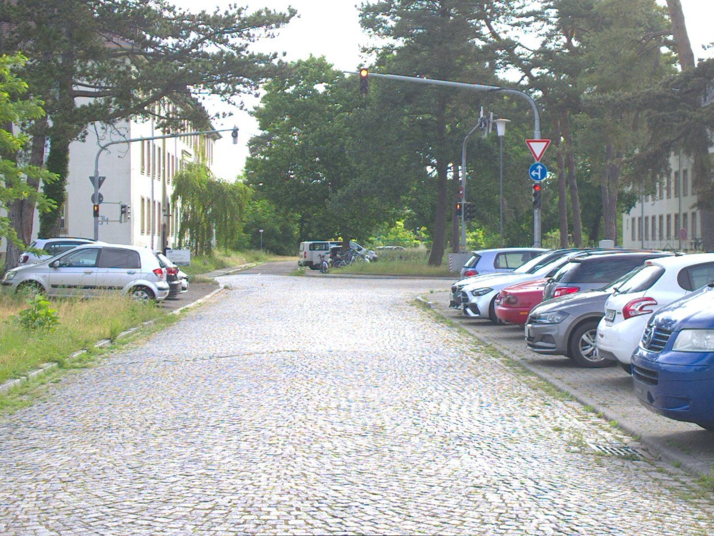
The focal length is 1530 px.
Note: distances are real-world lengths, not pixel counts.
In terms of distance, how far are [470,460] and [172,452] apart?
7.20ft

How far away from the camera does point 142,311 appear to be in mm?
28235

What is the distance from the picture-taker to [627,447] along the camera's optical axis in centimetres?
1263

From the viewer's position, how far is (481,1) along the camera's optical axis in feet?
242

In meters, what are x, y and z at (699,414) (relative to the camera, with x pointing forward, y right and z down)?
(11.74, 2.63, 1.11)

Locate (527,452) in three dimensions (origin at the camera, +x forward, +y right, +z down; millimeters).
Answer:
(11837, 1321, 1414)

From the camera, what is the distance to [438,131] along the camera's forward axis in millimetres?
77926

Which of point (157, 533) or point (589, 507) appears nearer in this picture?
point (157, 533)

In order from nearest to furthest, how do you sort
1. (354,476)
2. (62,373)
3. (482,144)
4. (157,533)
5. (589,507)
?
1. (157,533)
2. (589,507)
3. (354,476)
4. (62,373)
5. (482,144)

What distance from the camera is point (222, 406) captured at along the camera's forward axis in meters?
14.2

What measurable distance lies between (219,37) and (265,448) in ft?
149

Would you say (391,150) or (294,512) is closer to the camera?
(294,512)

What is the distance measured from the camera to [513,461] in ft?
37.1

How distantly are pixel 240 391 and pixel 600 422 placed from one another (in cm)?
371

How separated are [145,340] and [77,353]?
446 centimetres

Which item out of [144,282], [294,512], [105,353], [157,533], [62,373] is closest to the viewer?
[157,533]

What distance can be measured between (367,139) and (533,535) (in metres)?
70.5

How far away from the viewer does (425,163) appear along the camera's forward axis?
247 ft

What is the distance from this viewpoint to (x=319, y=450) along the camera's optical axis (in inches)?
447

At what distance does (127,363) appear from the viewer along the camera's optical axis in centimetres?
1945

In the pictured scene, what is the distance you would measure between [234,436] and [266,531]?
13.2ft

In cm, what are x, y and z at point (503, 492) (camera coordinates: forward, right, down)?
(977, 93, 142)

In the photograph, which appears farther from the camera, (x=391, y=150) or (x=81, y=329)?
(x=391, y=150)
